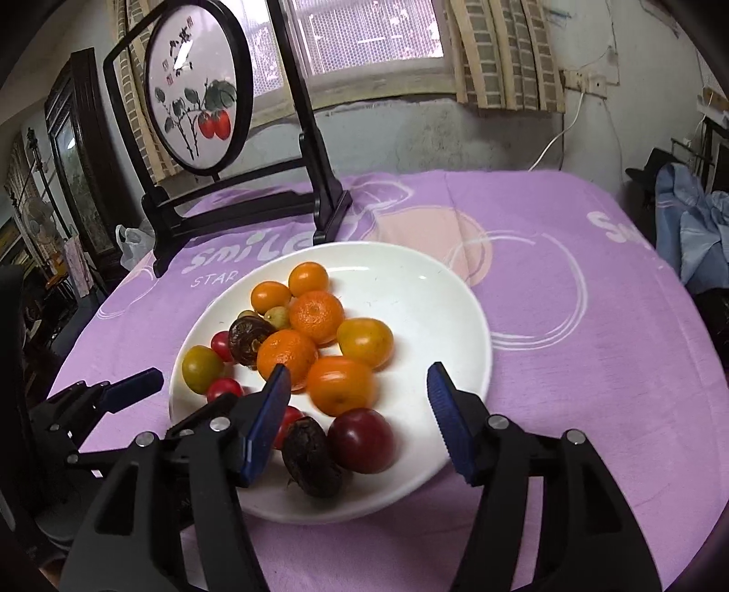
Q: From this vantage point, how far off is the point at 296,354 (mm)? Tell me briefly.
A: Maybe 185 mm.
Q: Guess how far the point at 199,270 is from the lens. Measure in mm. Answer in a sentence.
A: The camera is 373 mm from the point at 199,270.
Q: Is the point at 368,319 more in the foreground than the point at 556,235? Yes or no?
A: yes
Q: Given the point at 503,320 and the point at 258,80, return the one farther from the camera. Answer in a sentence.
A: It would be the point at 258,80.
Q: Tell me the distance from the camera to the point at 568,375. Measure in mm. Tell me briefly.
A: Looks like 156 mm.
